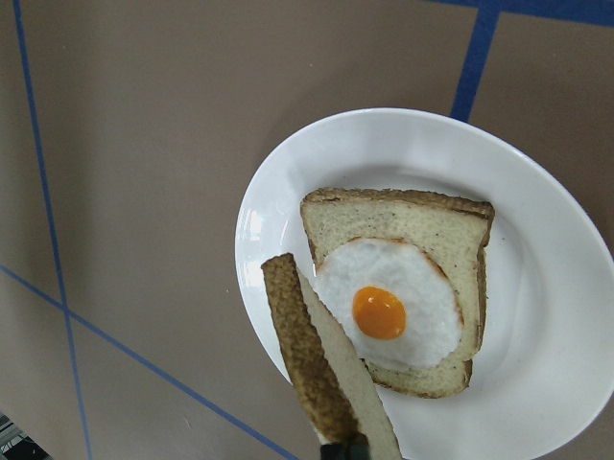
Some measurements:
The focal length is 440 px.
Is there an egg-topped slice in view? Yes.
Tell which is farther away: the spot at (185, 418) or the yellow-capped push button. I'd need a view that shows the yellow-capped push button, and this one doesn't.
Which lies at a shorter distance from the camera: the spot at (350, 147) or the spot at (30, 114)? The spot at (350, 147).
